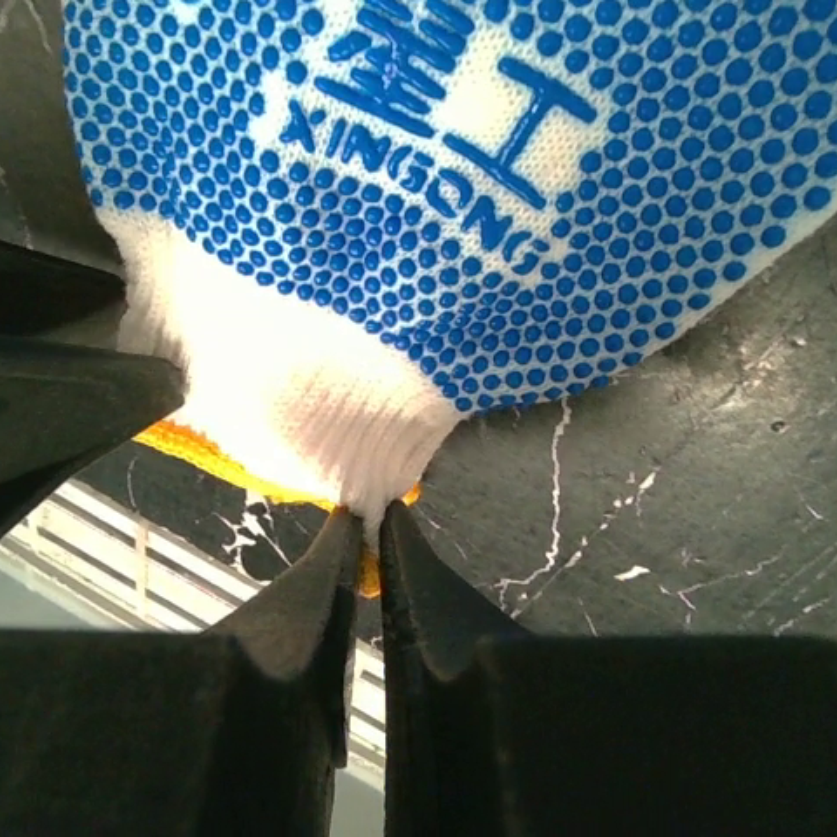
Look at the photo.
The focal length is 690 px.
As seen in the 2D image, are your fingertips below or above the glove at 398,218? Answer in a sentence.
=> In the 2D image, the fingertips are below the glove at 398,218.
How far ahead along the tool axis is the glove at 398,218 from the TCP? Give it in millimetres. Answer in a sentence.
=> The glove at 398,218 lies ahead of the gripper tips, along the gripper axis, by 18 millimetres.
